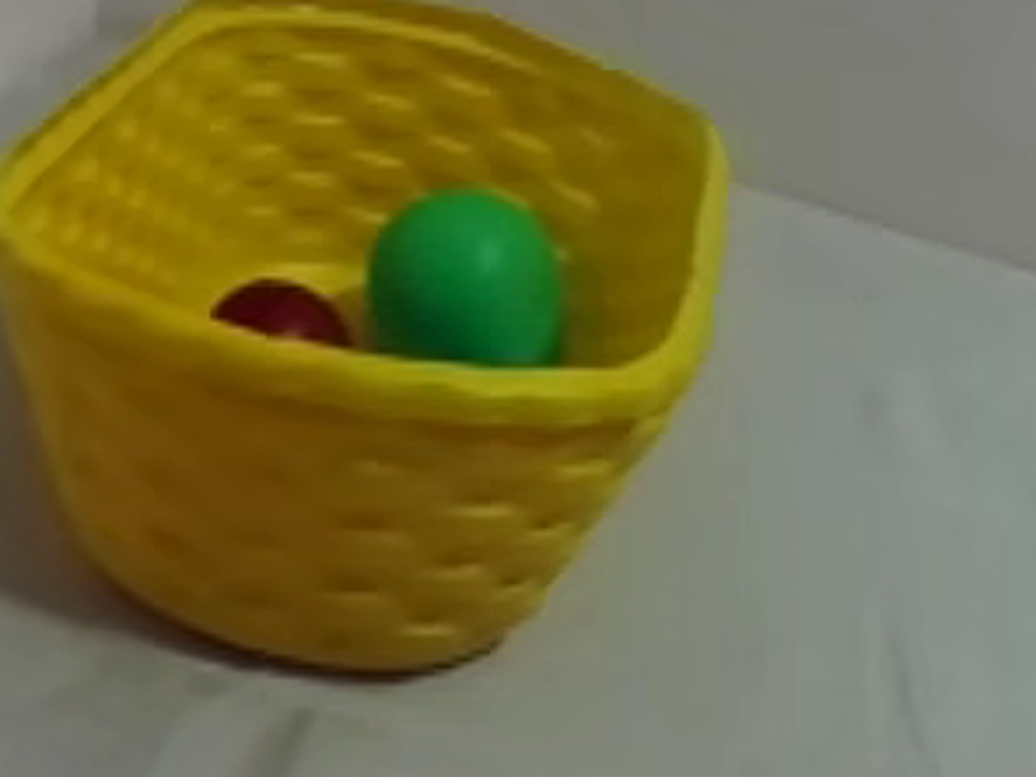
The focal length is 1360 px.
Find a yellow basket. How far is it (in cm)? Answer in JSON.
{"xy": [323, 512], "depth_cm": 29.0}
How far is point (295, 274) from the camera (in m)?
0.461
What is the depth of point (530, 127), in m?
0.449
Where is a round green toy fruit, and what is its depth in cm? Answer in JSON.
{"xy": [463, 271], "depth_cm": 40.1}
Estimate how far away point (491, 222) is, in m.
0.410
